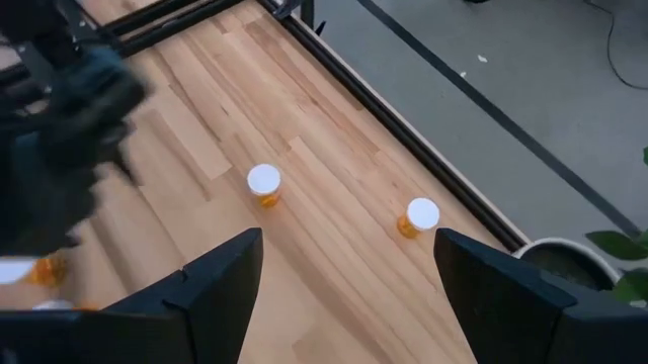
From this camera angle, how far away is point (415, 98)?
5.475 ft

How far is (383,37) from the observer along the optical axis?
71.86 inches

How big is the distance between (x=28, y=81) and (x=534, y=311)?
2.479ft

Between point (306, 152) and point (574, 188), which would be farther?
point (574, 188)

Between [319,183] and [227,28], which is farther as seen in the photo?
[227,28]

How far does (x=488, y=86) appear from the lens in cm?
172.9

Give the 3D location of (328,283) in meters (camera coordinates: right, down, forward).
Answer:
(0.009, 0.143, 0.470)

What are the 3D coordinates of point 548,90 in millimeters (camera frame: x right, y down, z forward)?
(1214, -503, 1744)

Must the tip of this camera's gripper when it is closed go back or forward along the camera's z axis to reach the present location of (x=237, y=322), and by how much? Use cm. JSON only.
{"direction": "back", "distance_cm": 2.6}

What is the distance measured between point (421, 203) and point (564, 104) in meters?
1.75

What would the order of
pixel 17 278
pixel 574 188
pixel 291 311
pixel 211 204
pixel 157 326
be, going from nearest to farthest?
pixel 157 326, pixel 17 278, pixel 291 311, pixel 211 204, pixel 574 188

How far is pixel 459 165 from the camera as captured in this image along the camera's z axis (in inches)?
60.20

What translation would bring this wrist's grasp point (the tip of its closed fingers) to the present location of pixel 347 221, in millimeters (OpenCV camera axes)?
(29, 40, 400)

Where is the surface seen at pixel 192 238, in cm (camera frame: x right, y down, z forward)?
(-19.0, 8.0, 48.4)

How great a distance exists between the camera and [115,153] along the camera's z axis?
23.6 cm

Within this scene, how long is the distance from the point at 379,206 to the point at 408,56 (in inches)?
59.39

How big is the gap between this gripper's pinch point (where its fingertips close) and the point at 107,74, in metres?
0.20

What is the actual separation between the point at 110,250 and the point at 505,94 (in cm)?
186.6

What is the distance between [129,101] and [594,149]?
2.04 m

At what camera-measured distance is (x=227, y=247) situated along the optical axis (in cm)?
8.7

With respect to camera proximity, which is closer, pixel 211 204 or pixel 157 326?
pixel 157 326

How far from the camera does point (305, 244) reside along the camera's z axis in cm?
49.1

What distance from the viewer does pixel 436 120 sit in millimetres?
1621

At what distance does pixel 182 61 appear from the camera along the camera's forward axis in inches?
24.11

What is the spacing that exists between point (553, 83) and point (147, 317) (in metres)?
2.22

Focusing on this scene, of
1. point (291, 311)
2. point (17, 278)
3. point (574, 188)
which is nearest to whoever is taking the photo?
point (17, 278)

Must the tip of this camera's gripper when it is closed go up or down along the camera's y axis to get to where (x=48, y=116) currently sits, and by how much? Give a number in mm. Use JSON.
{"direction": "up", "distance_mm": 59}
